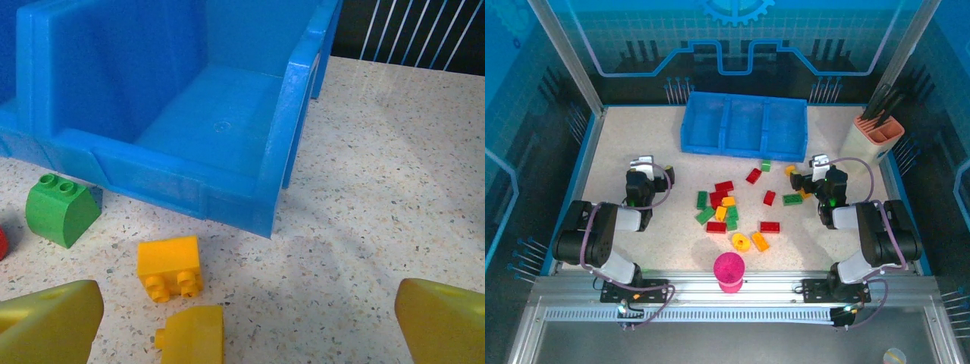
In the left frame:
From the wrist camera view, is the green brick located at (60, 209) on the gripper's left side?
yes

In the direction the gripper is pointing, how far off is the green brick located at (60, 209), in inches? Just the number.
3.3

